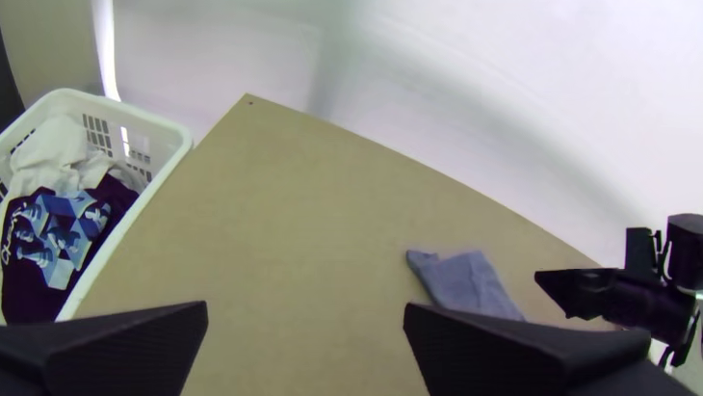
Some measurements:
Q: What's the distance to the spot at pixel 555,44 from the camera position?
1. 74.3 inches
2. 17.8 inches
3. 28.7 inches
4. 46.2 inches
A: 2.
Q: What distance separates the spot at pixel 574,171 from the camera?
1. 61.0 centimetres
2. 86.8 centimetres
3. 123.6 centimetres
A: 1.
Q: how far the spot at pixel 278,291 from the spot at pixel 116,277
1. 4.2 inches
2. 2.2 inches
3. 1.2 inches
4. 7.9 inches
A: 4.
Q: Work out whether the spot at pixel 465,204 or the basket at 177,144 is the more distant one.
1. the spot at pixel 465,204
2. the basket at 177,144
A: 1.
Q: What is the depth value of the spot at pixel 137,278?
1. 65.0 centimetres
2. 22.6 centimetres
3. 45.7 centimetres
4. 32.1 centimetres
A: 4.
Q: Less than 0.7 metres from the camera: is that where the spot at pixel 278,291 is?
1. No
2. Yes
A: 2.
